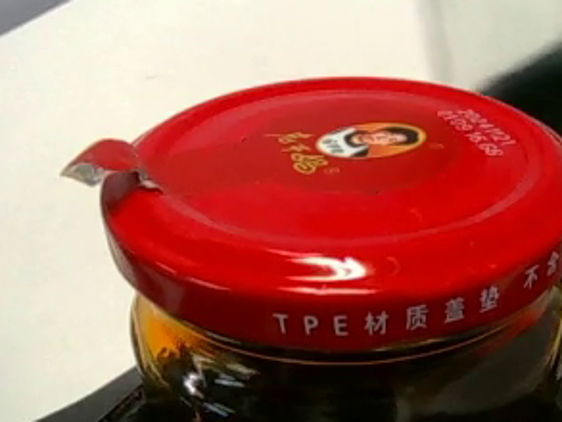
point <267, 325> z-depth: 81 mm
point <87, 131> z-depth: 550 mm
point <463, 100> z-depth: 116 mm
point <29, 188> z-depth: 523 mm
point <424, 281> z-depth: 77 mm
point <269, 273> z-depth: 80 mm
